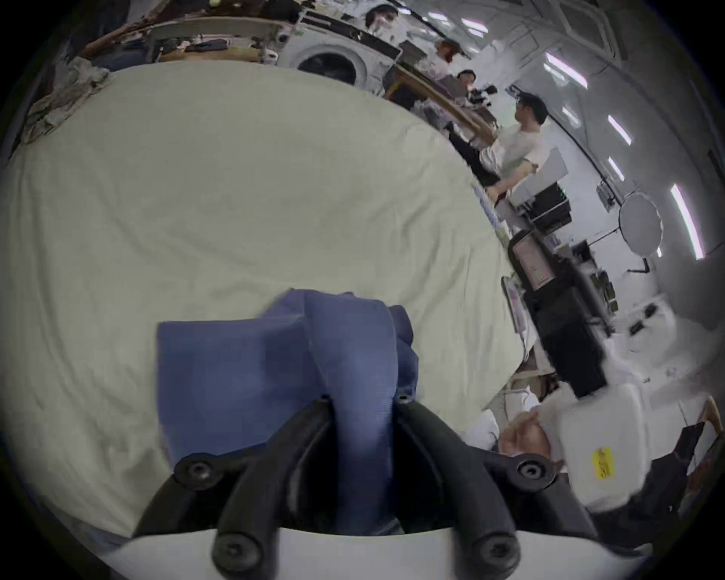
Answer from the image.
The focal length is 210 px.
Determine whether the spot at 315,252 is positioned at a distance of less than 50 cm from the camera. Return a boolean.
True
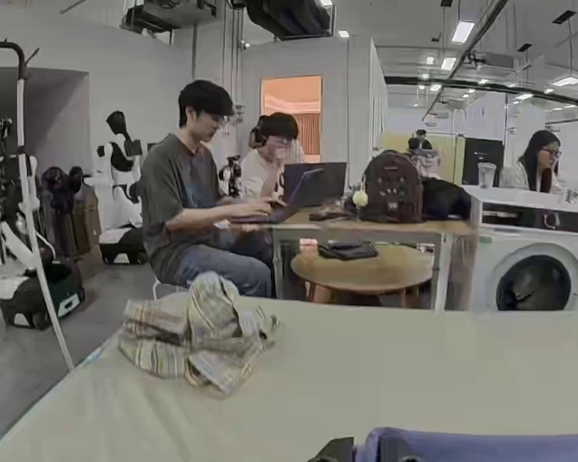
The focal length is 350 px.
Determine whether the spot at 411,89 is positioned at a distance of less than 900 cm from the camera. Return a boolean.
True
